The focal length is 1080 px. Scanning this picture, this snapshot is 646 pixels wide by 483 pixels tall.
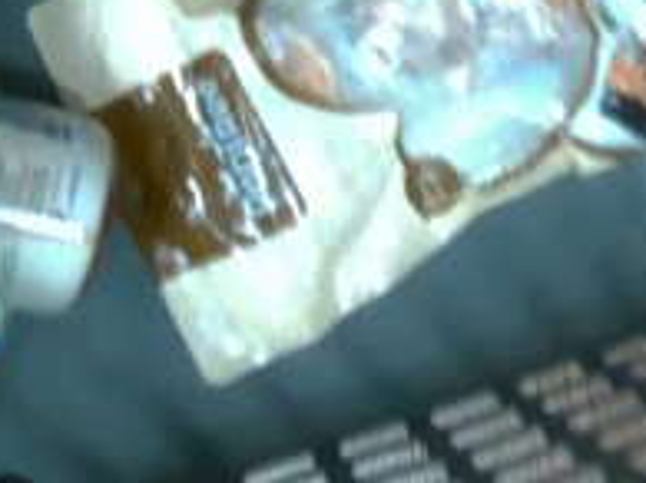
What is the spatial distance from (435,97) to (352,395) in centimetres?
11.9

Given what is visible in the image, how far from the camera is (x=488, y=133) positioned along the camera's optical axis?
41.5 centimetres

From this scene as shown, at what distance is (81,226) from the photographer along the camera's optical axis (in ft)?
1.11

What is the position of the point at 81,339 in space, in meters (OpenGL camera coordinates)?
(-0.088, -0.035, -0.407)

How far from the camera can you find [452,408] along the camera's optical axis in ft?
1.34

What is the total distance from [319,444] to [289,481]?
0.101 feet

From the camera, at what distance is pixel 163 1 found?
39.2 centimetres

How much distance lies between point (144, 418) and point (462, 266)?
135 millimetres

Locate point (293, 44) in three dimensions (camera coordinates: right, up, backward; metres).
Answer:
(-0.011, 0.074, -0.399)

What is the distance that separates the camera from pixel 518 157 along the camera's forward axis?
41.9 cm

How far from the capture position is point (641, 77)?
0.42 meters

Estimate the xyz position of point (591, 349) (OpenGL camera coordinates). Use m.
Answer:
(0.107, -0.043, -0.425)

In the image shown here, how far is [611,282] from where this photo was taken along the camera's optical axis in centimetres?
43.8

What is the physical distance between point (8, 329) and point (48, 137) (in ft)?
0.30

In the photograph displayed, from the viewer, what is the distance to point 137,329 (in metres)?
0.41

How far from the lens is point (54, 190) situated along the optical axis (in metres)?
0.34

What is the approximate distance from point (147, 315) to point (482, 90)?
0.15 meters

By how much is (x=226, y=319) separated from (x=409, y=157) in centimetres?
9.1
